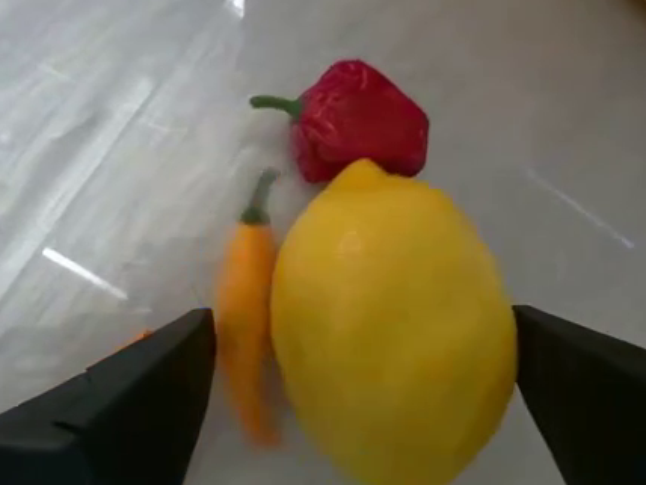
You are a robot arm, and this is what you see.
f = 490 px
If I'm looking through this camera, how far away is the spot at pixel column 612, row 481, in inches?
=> 3 inches
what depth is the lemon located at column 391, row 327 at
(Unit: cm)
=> 8 centimeters
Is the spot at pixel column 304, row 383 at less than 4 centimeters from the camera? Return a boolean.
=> False
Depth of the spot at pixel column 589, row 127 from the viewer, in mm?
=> 157 millimeters
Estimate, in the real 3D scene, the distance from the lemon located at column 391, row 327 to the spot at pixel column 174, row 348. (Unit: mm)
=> 37 millimeters
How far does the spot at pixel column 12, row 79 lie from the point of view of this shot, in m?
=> 0.11 meters
